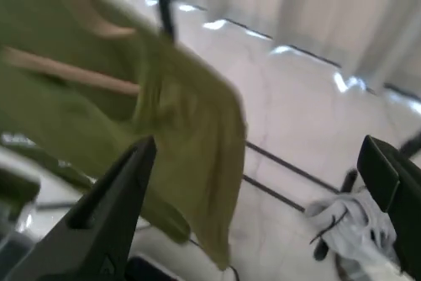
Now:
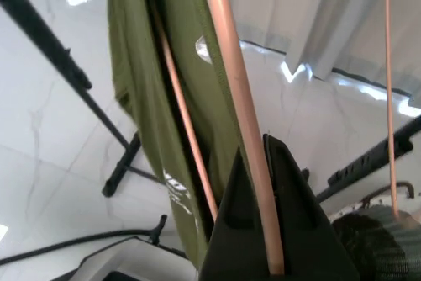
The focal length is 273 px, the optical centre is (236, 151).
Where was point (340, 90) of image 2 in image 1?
[391, 105]
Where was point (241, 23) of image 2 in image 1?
[302, 33]
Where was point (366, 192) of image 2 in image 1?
hidden
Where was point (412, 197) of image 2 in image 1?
out of view
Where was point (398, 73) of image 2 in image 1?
out of view
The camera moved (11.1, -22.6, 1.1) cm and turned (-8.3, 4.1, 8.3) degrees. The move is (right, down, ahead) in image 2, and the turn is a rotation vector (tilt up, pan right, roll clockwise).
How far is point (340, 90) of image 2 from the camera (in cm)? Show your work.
Same point in image 1: (391, 105)
Lens distortion: small
Without the rotation = (391, 105) rotated by (8.3, -4.1, -8.3) degrees = (361, 45)
Disparity in y = 45 - 90 = -45 px
Pixels from centre = 45 - 151 = -106 px
Depth = (focal length × move down - pixels from centre × move ahead) / disparity = (273 × (-22.6) - (-106) × 1.1) / (-45) = (-6169.8 - (-116.6)) / (-45) = -6053.2 / (-45) = 134.5 cm
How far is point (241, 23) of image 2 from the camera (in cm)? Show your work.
Same point in image 1: (302, 33)
Lens distortion: small
Without the rotation = (302, 33) rotated by (8.3, -4.1, -8.3) degrees = (264, -23)
Disparity in y = -23 - 23 = -46 px
Pixels from centre = -23 - 151 = -174 px
Depth = (focal length × move down - pixels from centre × move ahead) / disparity = (273 × (-22.6) - (-174) × 1.1) / (-46) = (-6169.8 - (-191.4)) / (-46) = -5978.4 / (-46) = 130.0 cm
